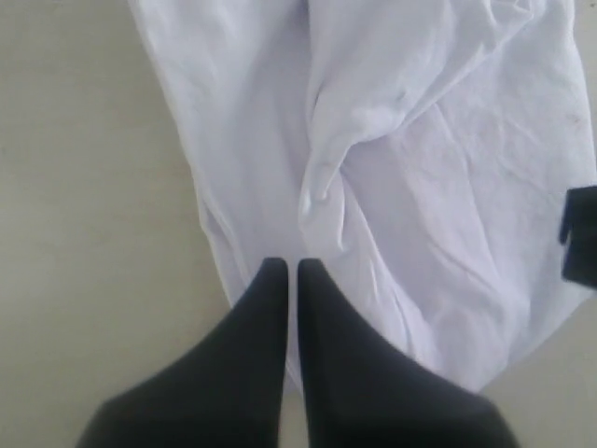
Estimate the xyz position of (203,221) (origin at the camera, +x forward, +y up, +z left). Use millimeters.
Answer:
(245, -10, 50)

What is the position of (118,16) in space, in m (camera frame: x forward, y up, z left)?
(0.235, 0.095, 0.090)

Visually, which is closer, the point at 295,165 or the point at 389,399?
the point at 389,399

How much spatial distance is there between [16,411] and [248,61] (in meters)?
0.220

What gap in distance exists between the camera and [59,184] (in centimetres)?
23.8

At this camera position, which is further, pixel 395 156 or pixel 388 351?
pixel 395 156

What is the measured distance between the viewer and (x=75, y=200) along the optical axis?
0.240 metres

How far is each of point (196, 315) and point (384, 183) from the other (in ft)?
0.420

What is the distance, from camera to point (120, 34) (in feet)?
0.774

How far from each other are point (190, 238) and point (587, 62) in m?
0.272

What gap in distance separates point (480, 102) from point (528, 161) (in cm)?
4.8

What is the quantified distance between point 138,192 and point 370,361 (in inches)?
7.70

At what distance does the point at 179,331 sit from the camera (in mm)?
256

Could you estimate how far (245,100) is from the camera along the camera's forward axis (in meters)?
0.233

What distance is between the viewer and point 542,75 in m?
0.276

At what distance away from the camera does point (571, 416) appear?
326 mm

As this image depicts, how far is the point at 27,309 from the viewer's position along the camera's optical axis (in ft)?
0.798

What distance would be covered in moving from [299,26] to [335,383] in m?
0.200

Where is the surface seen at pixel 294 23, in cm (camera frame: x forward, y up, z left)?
(23.2, 9.0, 0.1)

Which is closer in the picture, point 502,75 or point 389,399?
point 389,399

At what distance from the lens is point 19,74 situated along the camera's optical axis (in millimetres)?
231
